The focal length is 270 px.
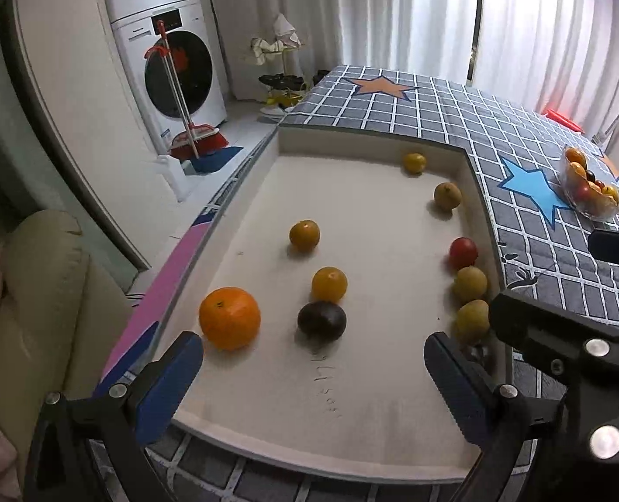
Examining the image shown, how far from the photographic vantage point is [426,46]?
1060mm

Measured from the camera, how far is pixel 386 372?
14.8 cm

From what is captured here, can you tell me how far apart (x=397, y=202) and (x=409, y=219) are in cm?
2.3

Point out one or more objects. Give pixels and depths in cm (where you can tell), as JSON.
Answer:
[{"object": "beige sofa", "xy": [36, 307]}, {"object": "washing machine", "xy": [181, 67]}, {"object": "red fruit", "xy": [462, 253], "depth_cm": 17.8}, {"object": "large orange", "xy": [229, 318], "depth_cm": 14.4}, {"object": "small yellow-orange fruit", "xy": [329, 284], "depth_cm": 16.7}, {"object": "shallow white tray", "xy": [354, 416], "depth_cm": 13.3}]

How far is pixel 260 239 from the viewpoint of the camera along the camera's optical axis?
0.22 meters

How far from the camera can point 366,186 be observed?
25.1 cm

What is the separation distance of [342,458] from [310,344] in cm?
7.5

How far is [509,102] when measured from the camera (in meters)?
0.43

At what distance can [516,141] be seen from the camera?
32.0 cm

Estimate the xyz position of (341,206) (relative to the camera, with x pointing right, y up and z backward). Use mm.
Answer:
(28, 39, -235)

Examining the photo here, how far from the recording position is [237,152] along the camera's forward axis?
4.204 ft

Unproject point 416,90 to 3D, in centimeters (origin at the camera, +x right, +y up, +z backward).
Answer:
(21.0, 31.8, -43.3)

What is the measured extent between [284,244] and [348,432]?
0.476ft

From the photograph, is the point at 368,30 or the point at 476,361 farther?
the point at 368,30

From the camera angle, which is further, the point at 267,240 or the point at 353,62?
the point at 353,62

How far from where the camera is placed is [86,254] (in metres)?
0.39

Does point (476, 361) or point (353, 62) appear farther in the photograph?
point (353, 62)

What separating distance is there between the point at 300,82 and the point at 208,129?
2.278ft
